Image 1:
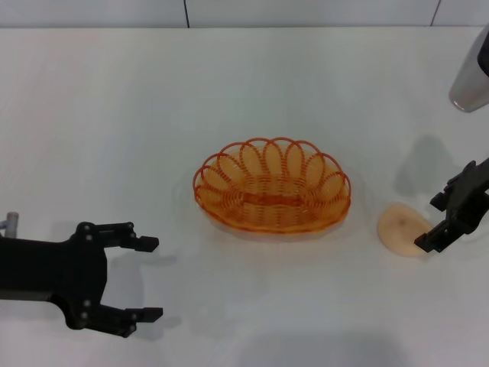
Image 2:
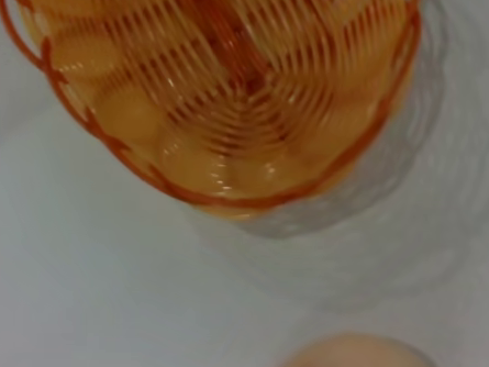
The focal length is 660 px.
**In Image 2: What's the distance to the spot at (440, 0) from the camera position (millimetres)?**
~278 millimeters

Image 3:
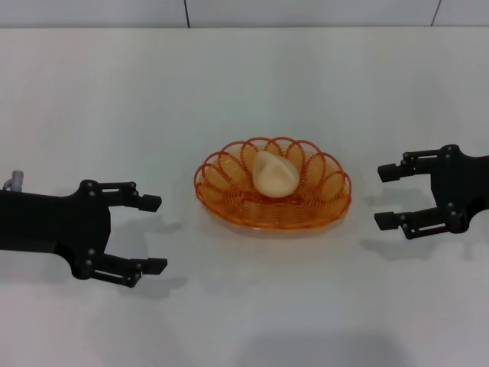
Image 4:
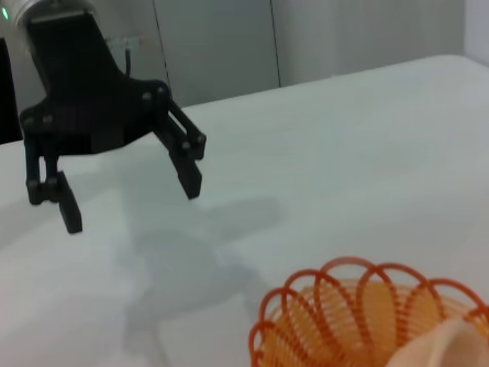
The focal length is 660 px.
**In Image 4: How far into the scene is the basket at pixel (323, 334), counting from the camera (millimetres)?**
~370 millimeters

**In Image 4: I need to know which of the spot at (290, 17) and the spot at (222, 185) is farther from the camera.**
The spot at (290, 17)

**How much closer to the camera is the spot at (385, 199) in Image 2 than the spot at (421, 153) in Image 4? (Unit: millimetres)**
381 millimeters

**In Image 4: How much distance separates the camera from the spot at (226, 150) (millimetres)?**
~678 millimeters

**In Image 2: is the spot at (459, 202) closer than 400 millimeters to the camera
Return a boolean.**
True

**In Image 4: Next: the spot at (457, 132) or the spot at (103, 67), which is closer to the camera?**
The spot at (103, 67)

